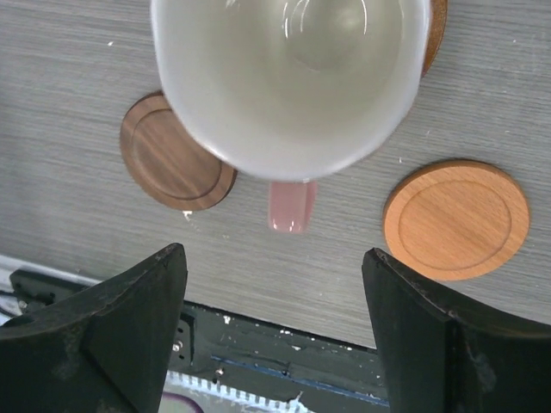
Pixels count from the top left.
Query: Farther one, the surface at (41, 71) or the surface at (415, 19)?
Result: the surface at (41, 71)
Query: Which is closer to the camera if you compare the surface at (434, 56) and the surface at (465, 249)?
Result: the surface at (434, 56)
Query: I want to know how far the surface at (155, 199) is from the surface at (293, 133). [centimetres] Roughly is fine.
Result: roughly 18 cm
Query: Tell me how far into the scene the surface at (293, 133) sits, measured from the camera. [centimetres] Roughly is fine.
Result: roughly 14 cm
